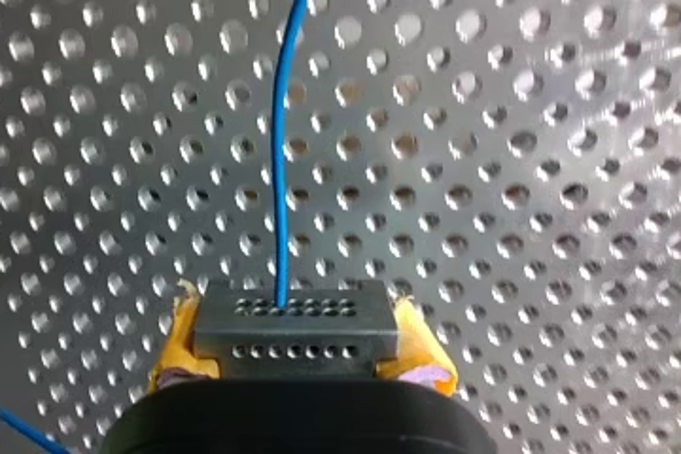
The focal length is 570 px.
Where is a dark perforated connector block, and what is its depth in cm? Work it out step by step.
Pixel: (320, 337)
Opposite edges: (195, 330), (396, 328)
Span in pixels = √((396 - 195)² + (330 - 328)²) = 201 px
Real span ≈ 4.0 cm
Distance = focal length × real span / span in pixels = 570 × 4.0 / 201 = 11.3 cm
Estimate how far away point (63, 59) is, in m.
0.210
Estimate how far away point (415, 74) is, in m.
0.197
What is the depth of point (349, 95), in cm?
20.4
